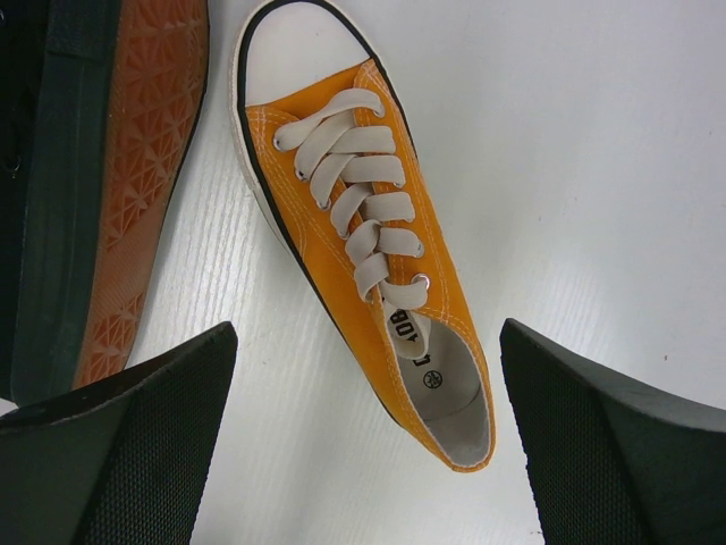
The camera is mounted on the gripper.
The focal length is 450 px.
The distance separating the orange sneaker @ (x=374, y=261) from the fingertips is 2 inches.
